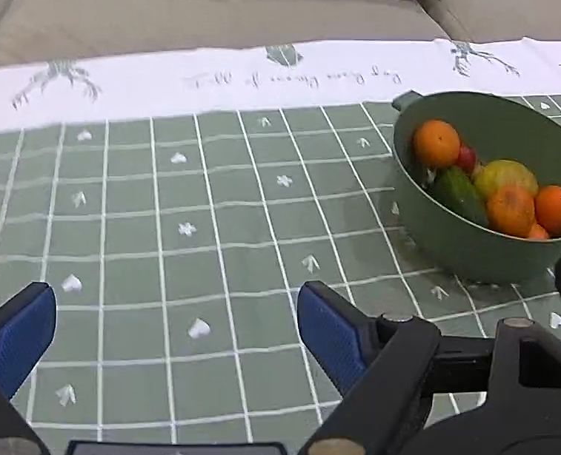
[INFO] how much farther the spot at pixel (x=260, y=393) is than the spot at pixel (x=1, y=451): 297 millimetres
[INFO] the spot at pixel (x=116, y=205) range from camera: 469 millimetres
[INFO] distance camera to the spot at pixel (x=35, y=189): 472 millimetres
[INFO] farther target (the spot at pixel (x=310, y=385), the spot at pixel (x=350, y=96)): the spot at pixel (x=350, y=96)
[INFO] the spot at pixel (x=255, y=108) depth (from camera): 591 millimetres
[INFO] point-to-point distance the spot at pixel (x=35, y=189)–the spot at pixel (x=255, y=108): 250 millimetres
